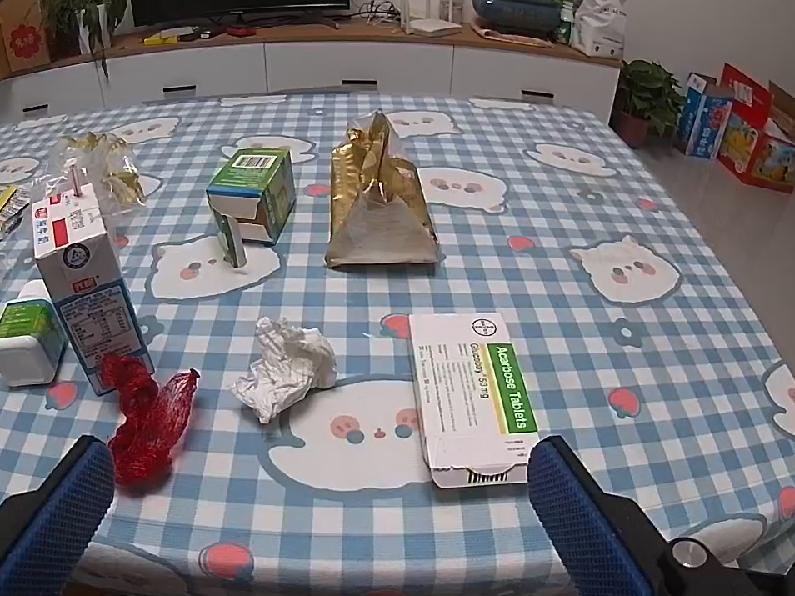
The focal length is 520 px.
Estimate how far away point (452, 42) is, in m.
1.364
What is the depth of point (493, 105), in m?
0.636
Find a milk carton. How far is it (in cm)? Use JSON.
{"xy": [74, 249], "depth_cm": 23.3}
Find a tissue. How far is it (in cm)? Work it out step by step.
Location: (297, 362)
Edges: (264, 422), (307, 328)
Span in the image = √((307 − 264)² + (422 − 328)²) = 103 px
Physical span ≈ 5.5 cm
Depth = focal length × physical span ÷ span in the image = 520 × 5.5 ÷ 103 = 27.8 cm
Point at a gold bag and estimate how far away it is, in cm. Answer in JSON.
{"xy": [380, 211], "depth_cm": 33.6}
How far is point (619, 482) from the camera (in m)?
0.240
